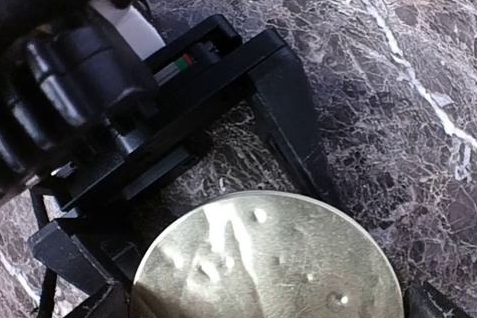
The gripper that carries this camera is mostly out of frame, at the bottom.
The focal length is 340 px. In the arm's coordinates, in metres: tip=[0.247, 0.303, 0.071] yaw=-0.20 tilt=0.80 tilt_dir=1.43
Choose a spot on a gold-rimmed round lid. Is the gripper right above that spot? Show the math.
Gold-rimmed round lid: at (261, 279)
Where the gripper would land: (265, 303)
Offset right in the picture ≈ -0.001 m
Offset up in the picture ≈ 0.008 m
Picture right, in the arm's axes = (cos(yaw), sin(yaw)) = (cos(-0.20), sin(-0.20)) = (0.980, -0.199)
Picture up, in the arm's axes = (-sin(yaw), cos(yaw)) = (0.199, 0.980)
Move = offset right × picture right + offset up × picture up = -0.001 × (0.980, -0.199) + 0.008 × (0.199, 0.980) = (0.001, 0.008) m
New position = tip + move = (0.247, 0.303) + (0.001, 0.008) = (0.248, 0.311) m
Length of the move = √(0.001² + 0.008²) = 0.008 m
Lined up (within 0.02 m)? 0.008 < 0.02, so yes
